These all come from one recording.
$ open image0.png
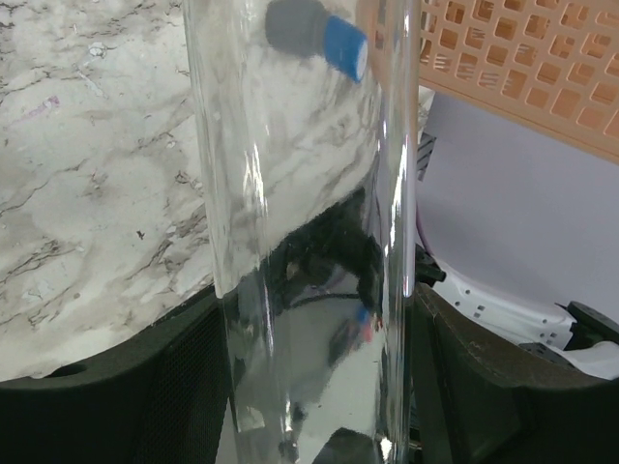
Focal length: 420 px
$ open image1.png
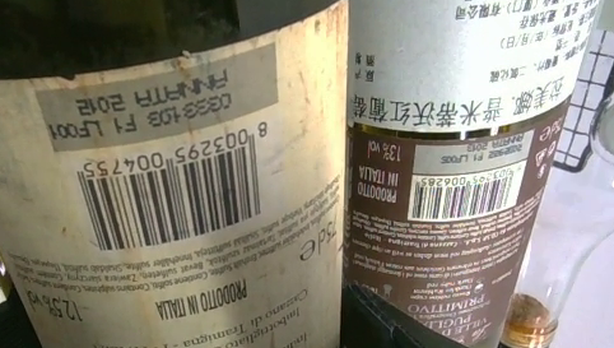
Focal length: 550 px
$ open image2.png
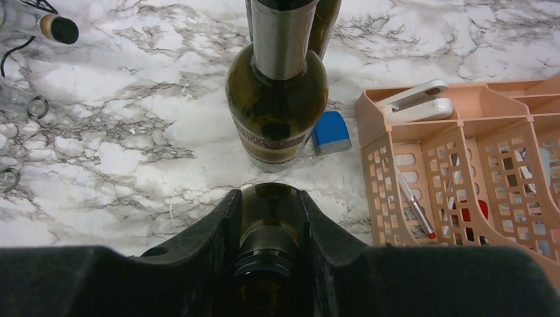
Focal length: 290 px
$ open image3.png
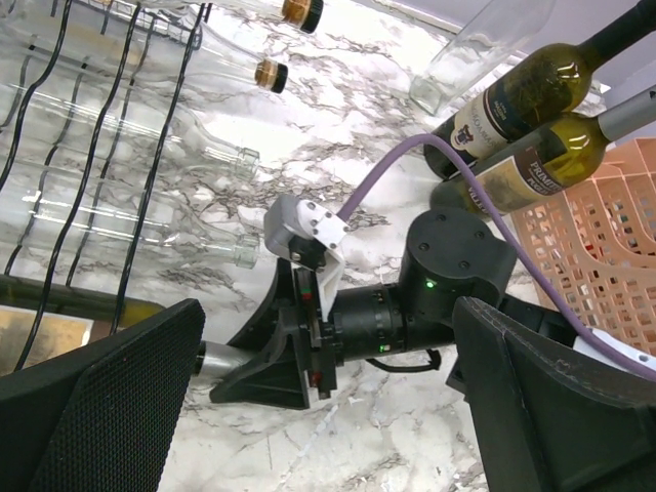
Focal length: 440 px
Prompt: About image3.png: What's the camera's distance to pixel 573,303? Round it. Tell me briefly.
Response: Depth: 58 centimeters.

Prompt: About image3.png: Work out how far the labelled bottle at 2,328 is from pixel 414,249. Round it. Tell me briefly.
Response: About 26 centimeters, straight-line.

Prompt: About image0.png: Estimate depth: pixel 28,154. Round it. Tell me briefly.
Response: About 21 centimeters.

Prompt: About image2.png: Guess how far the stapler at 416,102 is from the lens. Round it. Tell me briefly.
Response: The stapler at 416,102 sits about 33 centimeters away.

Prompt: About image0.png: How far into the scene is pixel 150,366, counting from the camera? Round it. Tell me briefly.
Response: That's 8 centimeters.

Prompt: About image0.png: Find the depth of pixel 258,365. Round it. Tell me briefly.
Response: I'd say 12 centimeters.

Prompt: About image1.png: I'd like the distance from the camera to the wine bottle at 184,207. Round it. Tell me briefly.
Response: I'd say 7 centimeters.

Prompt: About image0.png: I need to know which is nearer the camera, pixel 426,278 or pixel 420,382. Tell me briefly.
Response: Going with pixel 420,382.

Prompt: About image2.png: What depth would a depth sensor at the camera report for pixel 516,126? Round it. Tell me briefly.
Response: That's 33 centimeters.

